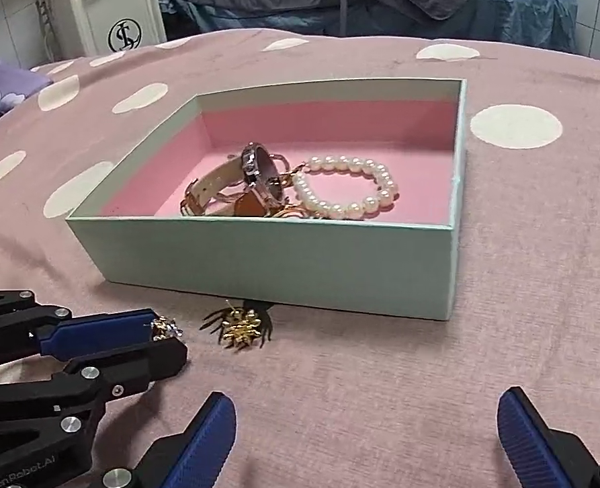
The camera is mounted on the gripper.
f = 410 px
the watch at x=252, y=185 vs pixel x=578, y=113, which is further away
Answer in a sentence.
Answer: Pixel x=578, y=113 is further away.
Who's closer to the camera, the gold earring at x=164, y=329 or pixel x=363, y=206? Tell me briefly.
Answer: Going with the gold earring at x=164, y=329.
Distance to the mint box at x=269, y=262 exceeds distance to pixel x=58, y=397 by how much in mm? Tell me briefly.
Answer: Something like 54 mm.
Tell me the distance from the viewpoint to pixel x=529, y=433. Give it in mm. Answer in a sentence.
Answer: Pixel x=529, y=433 sits about 80 mm away.
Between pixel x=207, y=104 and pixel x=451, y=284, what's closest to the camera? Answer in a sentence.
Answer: The closer one is pixel x=451, y=284.
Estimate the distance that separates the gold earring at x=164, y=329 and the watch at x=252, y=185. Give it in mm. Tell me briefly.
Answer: Looks like 86 mm.
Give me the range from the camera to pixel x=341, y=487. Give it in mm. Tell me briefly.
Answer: About 114 mm from the camera.
